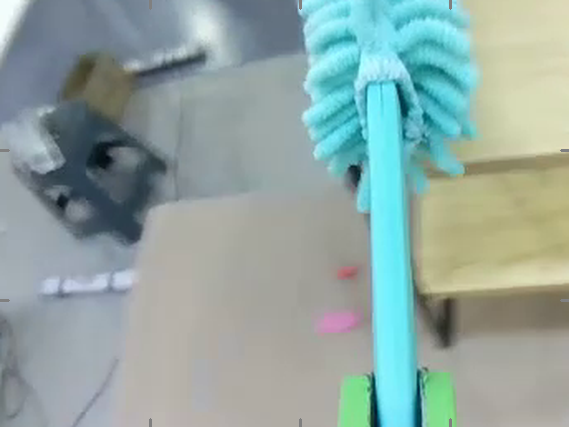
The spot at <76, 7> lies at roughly 299.5 cm from the camera.
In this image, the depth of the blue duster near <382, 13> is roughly 18.3 cm.
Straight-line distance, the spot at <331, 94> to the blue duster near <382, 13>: 3.1 cm.
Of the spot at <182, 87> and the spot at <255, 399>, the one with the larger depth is the spot at <182, 87>.
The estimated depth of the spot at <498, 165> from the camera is 27.8 cm.
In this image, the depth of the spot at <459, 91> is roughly 18.7 cm.
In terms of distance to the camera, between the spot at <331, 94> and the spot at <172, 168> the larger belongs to the spot at <172, 168>.
